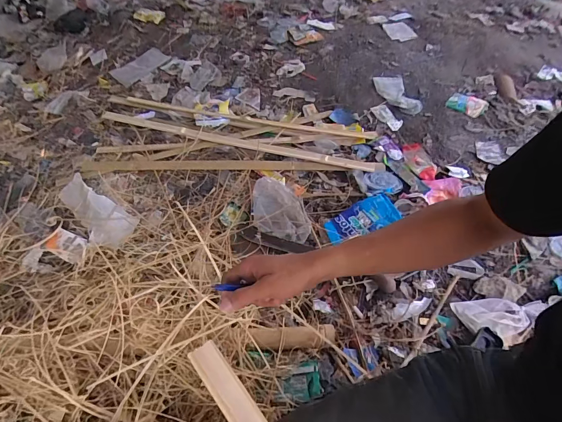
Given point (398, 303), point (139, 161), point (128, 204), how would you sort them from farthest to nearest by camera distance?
point (139, 161), point (128, 204), point (398, 303)

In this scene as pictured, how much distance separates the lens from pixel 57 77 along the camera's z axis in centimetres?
134.3

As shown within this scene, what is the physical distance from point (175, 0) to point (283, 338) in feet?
5.504

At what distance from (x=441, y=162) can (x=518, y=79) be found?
1.864ft

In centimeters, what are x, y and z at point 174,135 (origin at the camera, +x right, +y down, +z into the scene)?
(-34.8, -24.4, 109.5)

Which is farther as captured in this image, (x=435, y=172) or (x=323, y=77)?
(x=323, y=77)

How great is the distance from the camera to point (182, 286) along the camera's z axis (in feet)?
2.246

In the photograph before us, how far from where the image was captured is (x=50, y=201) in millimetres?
920

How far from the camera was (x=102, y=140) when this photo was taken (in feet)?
3.583

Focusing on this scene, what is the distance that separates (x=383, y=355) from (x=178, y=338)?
1.353 feet

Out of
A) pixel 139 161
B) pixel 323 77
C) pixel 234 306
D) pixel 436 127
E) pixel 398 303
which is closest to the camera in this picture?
pixel 234 306

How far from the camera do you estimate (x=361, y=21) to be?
1.550 metres

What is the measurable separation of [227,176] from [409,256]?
659 millimetres

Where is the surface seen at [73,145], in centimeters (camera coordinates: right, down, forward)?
(-66.8, -20.9, 108.1)

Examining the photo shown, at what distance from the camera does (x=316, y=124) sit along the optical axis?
43.90 inches

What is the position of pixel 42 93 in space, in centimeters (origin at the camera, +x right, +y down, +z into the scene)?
(-91.4, -45.0, 128.8)

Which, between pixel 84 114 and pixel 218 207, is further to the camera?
pixel 84 114

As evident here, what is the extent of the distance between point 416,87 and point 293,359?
3.486 ft

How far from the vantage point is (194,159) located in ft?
3.403

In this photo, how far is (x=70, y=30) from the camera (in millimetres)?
1549

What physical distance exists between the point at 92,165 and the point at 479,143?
119.8cm

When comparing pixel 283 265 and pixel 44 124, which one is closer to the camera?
pixel 283 265

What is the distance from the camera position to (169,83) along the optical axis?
129.9 cm
